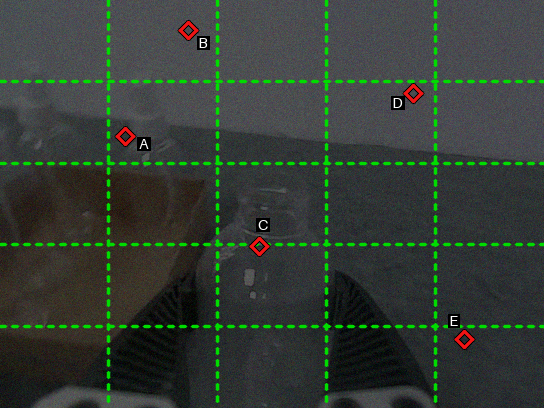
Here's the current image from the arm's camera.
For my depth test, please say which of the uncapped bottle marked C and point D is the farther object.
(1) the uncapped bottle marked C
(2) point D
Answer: 2
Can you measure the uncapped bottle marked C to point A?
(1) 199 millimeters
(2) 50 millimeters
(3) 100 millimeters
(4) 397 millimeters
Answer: 4
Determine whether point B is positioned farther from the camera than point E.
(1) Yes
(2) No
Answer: 1
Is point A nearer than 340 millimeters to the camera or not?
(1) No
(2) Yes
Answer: 1
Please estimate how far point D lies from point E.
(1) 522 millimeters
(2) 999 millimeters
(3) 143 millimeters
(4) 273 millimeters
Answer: 4
